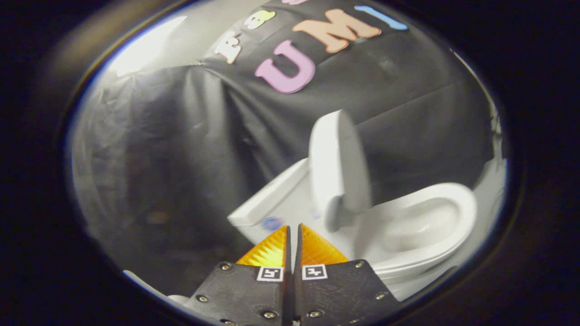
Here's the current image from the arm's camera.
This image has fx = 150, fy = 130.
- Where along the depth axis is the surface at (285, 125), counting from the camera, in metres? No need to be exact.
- about 0.78 metres
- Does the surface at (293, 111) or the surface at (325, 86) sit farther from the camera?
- the surface at (293, 111)
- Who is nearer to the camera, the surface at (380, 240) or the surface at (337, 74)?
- the surface at (380, 240)
